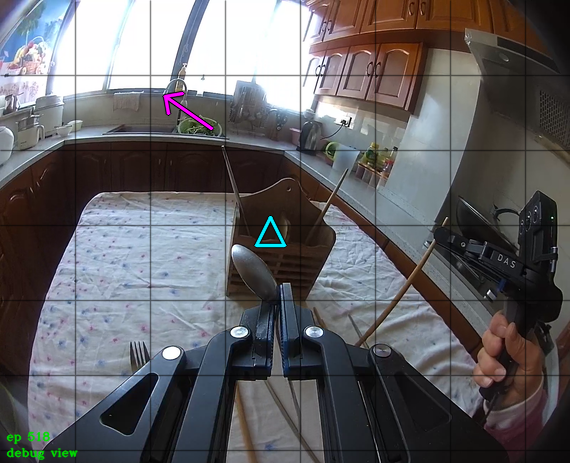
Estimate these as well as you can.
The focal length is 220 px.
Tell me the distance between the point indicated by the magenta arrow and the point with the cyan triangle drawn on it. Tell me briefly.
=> 161.4 cm
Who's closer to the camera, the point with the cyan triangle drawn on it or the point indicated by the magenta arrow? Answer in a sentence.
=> The point with the cyan triangle drawn on it.
